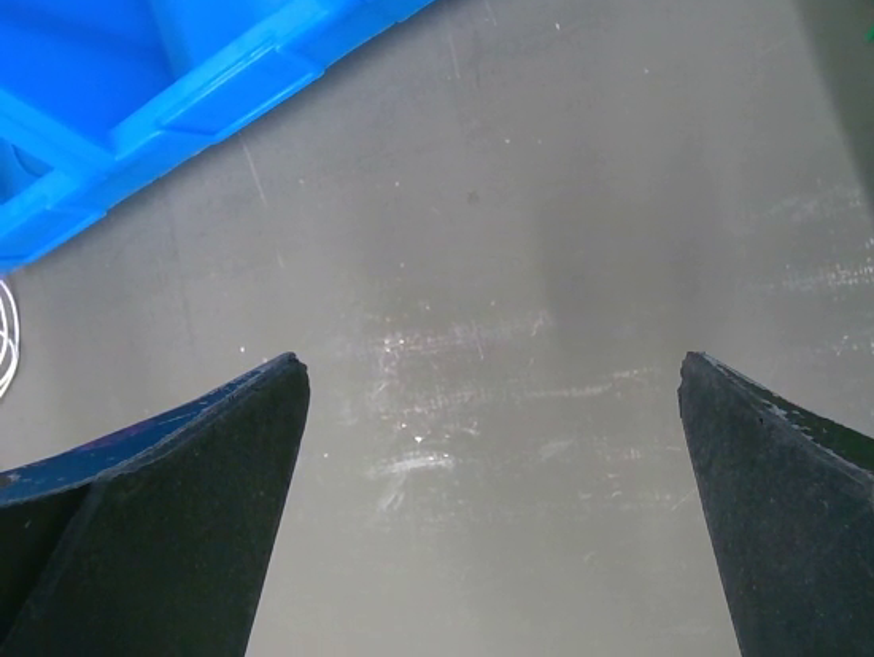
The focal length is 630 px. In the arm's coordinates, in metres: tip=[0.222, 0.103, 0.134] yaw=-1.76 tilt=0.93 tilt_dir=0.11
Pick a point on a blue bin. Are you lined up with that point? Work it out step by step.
Blue bin: at (164, 16)
Spot straight below the gripper: (603, 329)
Gap right in the picture ≈ -0.238 m
Gap up in the picture ≈ 0.162 m
Picture right, in the arm's axes = (cos(yaw), sin(yaw)) = (cos(-1.76), sin(-1.76)) = (-0.188, -0.982)
Picture up, in the arm's axes = (-sin(yaw), cos(yaw)) = (0.982, -0.188)
Move = gap right · picture right + gap up · picture up = -0.238 · (-0.188, -0.982) + 0.162 · (0.982, -0.188) = (0.204, 0.203) m
New position = tip + move = (0.222, 0.103) + (0.204, 0.203) = (0.426, 0.306) m
Length of the move = √(0.204² + 0.203²) = 0.288 m
Lined up (within 0.02 m)? 0.288 ≥ 0.02, so no
